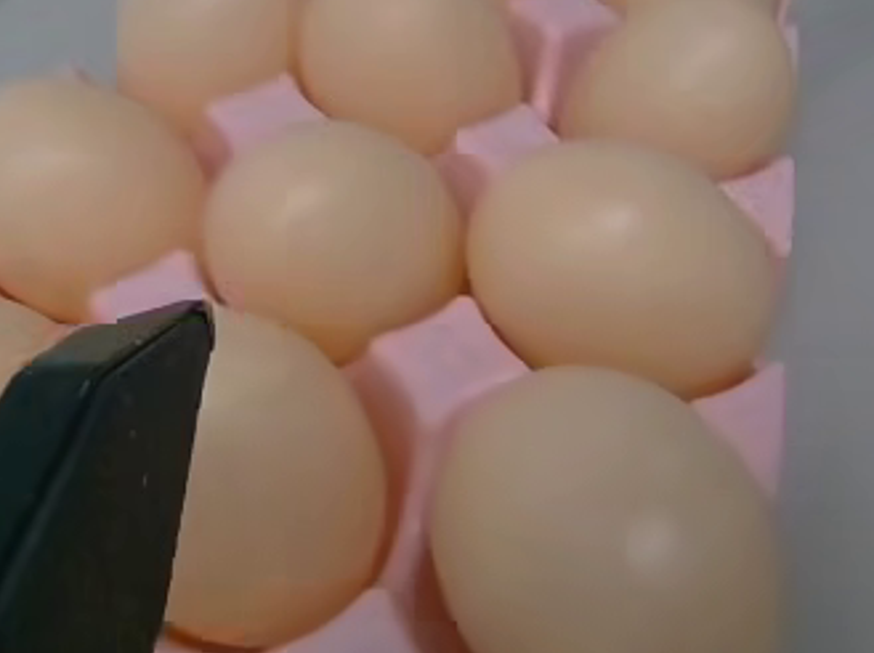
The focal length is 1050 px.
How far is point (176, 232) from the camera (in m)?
0.159
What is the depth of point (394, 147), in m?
0.162
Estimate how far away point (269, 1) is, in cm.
19.3
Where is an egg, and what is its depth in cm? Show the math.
Pixel: (407, 54)
Opposite edges: (309, 9), (521, 94)
Size in pixels = √((521 − 309)² + (94 − 9)²) = 228 px
True size ≈ 4.0 cm
Depth = focal length × true size / size in pixels = 1050 × 4.0 / 228 = 18.4 cm
